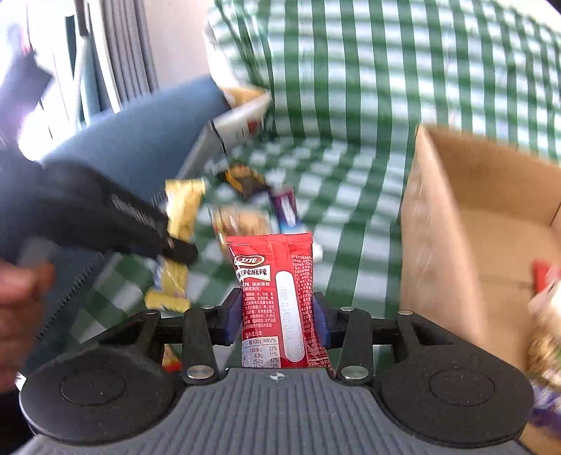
> Give me the depth of the spot at pixel <97, 87>.
around 548 millimetres
> how far away is the spot at pixel <282, 35> from the camera in this shot
around 406 millimetres
> Where in the image do you see a red packet, and how far from the camera (in mm)?
<280, 297>, 139 millimetres
